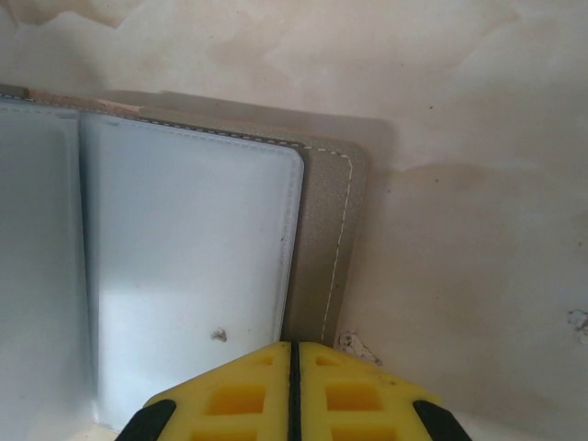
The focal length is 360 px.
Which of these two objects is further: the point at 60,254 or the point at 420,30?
the point at 60,254

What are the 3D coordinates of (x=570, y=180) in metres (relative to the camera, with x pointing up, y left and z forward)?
(0.009, -0.056, 0.072)

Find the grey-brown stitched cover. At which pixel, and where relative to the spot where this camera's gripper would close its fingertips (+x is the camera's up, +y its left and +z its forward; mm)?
(331, 239), offset (32, -8, -6)

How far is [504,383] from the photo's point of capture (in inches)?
3.28

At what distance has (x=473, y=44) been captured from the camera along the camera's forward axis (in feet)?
0.237

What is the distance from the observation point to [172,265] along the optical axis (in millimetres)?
98

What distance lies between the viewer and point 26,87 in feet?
0.350

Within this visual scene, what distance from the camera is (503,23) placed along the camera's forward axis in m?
0.070

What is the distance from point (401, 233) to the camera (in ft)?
0.274

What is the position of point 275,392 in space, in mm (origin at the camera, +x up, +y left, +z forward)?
(-31, 4, 67)

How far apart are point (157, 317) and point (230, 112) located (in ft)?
0.199

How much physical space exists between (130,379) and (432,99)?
115 mm

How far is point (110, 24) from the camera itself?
0.311 ft

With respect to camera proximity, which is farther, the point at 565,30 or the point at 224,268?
the point at 224,268

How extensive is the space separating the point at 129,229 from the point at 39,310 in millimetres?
33

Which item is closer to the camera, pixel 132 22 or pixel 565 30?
pixel 565 30

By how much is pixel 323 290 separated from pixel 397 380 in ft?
0.091

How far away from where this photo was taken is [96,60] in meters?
0.098
